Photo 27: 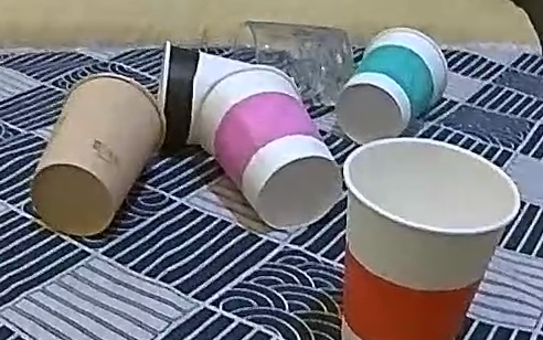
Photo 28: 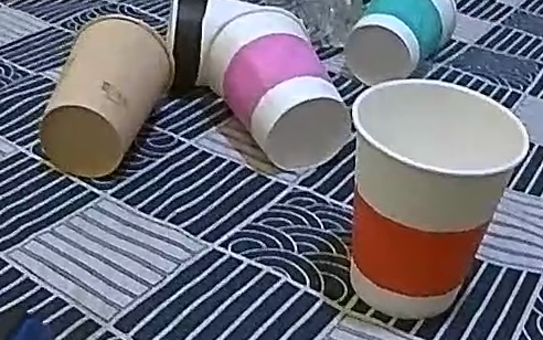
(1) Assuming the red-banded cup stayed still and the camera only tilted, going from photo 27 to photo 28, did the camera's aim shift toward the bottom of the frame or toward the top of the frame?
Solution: toward the bottom of the frame
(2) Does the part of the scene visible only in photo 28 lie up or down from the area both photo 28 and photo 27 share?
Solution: down
